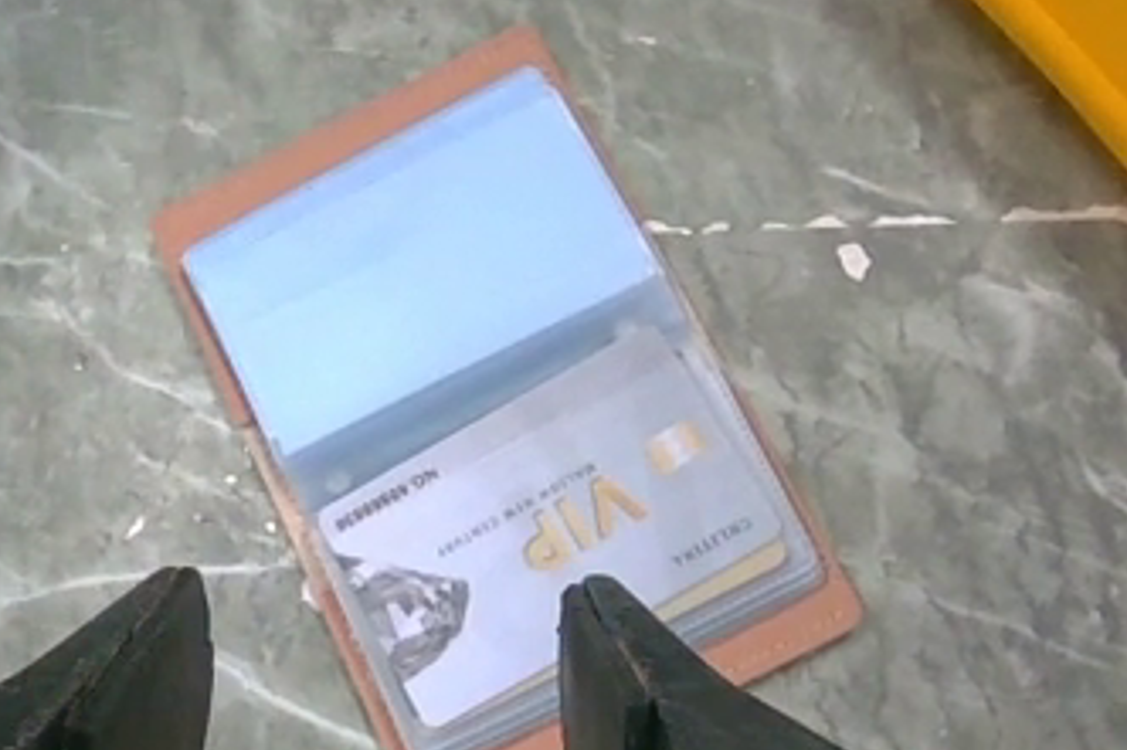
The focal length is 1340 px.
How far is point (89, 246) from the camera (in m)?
0.33
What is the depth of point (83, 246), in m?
0.33
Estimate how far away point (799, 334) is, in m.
0.30
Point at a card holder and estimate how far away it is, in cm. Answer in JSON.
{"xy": [493, 432], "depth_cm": 29.2}
